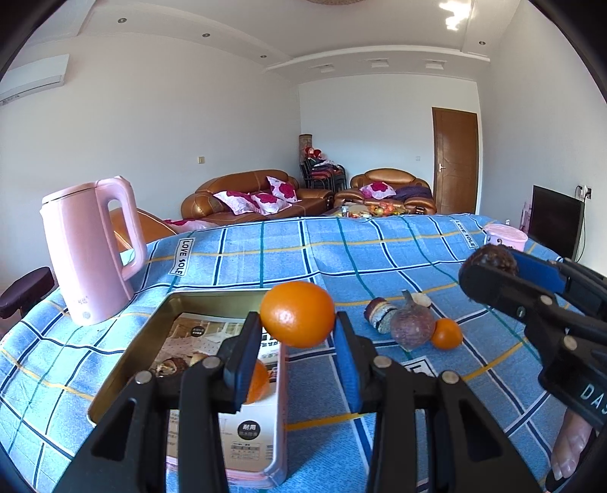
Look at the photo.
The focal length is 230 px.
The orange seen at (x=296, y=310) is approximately 1.5 inches in width.
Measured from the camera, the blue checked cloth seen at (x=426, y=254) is 16.1 inches away.
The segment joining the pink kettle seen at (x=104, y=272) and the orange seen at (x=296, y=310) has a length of 13.4 inches.
